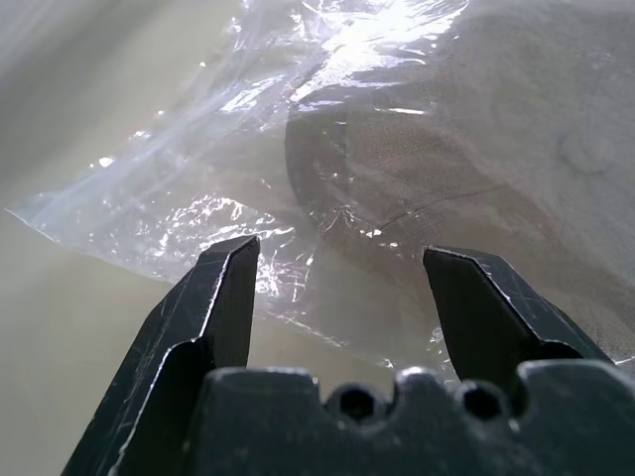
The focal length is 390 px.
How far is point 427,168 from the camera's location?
0.132 meters

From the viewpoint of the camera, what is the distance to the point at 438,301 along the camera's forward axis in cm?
9.6

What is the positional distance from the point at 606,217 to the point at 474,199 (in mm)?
37

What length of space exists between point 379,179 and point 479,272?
65 millimetres

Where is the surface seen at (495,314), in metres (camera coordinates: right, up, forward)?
(0.033, -0.014, 0.070)

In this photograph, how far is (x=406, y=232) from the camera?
0.126 metres

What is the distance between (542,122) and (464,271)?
0.262ft

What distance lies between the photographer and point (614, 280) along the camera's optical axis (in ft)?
0.348

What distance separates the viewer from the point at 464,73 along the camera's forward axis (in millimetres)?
141

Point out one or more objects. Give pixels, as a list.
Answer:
- film (476, 168)

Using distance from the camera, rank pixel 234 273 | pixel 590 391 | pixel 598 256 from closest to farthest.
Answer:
pixel 590 391 → pixel 234 273 → pixel 598 256

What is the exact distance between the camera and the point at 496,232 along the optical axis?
0.120 metres

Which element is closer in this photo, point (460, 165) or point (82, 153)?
point (460, 165)

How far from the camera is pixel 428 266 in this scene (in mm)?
102

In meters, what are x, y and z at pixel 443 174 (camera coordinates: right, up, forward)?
(0.043, 0.021, 0.130)

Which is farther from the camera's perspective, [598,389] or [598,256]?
[598,256]

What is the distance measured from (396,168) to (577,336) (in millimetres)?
84

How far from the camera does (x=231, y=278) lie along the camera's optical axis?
0.076 m
